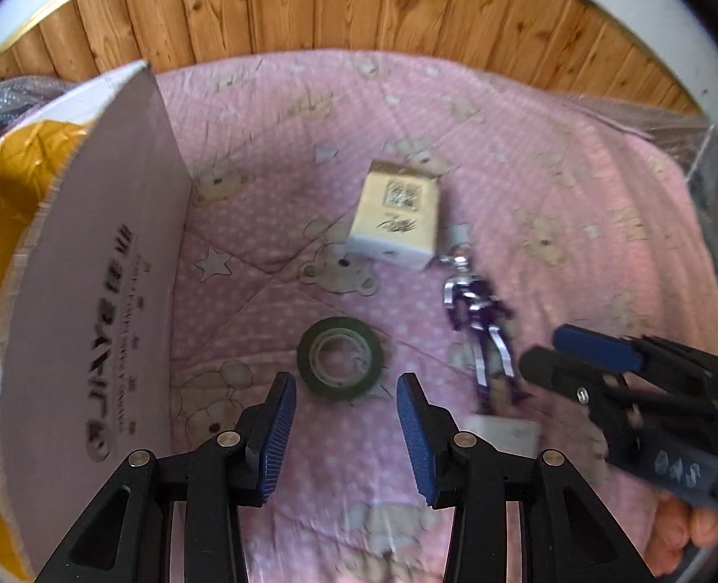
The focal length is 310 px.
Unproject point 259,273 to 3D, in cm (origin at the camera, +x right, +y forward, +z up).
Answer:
(-6.5, 19.3, 1.2)

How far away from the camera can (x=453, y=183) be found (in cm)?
24.7

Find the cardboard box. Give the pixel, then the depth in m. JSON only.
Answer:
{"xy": [93, 290], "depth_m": 0.089}

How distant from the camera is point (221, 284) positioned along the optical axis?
0.613ft

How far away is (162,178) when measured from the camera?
0.156 m

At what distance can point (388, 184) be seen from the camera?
20.3 centimetres

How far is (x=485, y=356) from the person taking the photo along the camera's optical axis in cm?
18.6

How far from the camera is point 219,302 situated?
0.597ft

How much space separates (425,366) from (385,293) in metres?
0.053

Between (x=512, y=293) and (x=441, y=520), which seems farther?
(x=512, y=293)

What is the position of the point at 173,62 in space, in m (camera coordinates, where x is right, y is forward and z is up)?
(-0.281, 0.312, 0.363)

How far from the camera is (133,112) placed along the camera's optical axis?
0.108 m

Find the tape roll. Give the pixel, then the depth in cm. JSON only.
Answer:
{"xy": [340, 365], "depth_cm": 17.4}

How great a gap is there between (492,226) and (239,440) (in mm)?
233

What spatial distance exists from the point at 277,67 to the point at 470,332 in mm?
382

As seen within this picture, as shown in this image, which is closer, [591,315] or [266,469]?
[266,469]

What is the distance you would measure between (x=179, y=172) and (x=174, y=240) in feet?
0.176

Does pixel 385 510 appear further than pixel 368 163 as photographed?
No

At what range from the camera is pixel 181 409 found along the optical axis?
0.495ft
